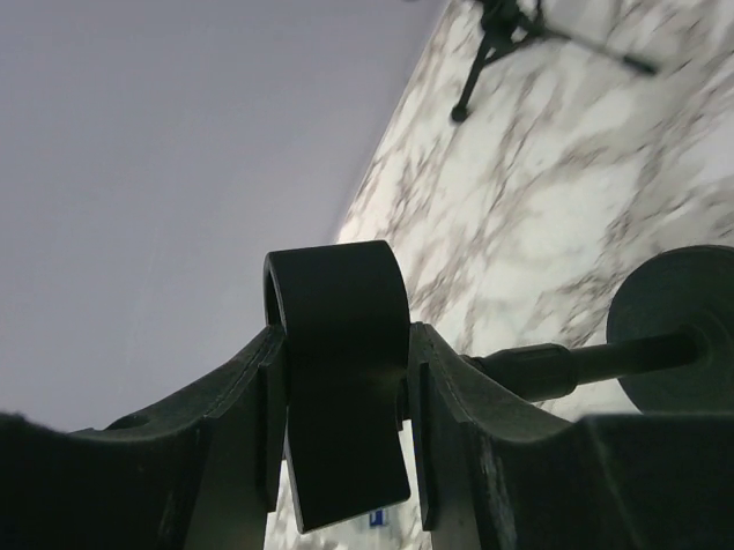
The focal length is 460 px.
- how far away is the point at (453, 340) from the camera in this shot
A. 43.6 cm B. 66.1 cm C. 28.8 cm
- A
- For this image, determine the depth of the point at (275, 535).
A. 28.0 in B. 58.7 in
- A
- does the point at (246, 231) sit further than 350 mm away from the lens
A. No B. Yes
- B
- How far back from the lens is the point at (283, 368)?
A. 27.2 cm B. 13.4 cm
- B
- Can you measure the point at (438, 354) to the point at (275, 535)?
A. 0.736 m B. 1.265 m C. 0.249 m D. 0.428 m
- A
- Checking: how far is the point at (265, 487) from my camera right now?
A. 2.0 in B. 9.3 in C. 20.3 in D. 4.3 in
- D
